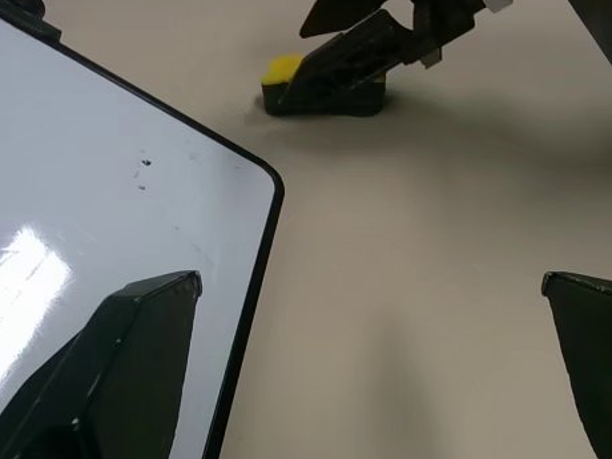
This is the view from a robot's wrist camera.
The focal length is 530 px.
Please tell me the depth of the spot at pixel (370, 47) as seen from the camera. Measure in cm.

25.2 cm

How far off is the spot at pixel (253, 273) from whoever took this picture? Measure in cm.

17.9 cm

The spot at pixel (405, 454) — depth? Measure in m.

0.158 m

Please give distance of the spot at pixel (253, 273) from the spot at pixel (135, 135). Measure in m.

0.064 m

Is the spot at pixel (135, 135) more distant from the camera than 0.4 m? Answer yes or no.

no

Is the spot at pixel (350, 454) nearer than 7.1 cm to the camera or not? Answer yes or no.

no

